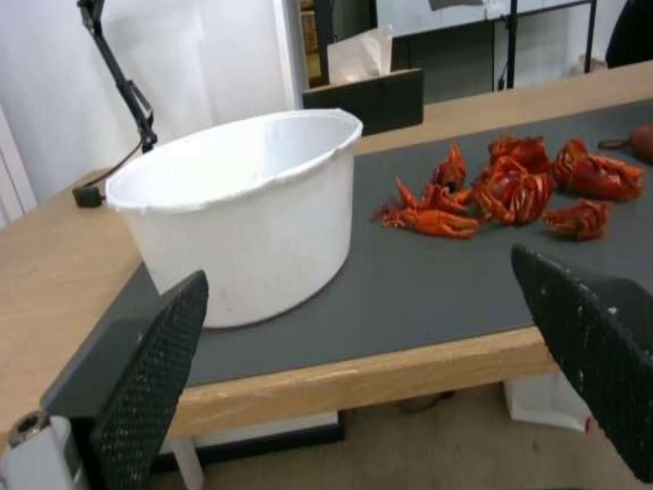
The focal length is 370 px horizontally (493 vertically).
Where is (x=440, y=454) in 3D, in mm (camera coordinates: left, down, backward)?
(-346, 479, -1125)

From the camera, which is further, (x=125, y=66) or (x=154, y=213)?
(x=125, y=66)

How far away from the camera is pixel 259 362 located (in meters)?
0.27

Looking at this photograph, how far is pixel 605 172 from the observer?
359mm

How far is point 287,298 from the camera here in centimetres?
30.3

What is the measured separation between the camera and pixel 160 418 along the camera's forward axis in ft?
0.27

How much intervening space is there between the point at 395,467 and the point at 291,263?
97.4 centimetres

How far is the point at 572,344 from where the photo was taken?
8.3cm

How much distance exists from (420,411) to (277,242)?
1078 millimetres

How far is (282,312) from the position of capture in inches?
12.14

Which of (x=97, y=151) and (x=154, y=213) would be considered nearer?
(x=154, y=213)

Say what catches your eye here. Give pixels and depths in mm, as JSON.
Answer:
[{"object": "shrimp", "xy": [508, 190], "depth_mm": 361}]

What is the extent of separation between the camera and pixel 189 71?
31.90 inches

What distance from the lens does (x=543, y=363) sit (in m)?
0.26

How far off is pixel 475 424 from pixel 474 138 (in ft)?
2.76

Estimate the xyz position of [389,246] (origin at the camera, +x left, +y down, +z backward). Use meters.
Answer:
(-0.062, 0.002, -0.362)

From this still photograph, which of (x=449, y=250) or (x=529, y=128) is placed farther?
(x=529, y=128)

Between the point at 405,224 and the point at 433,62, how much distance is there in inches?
90.57
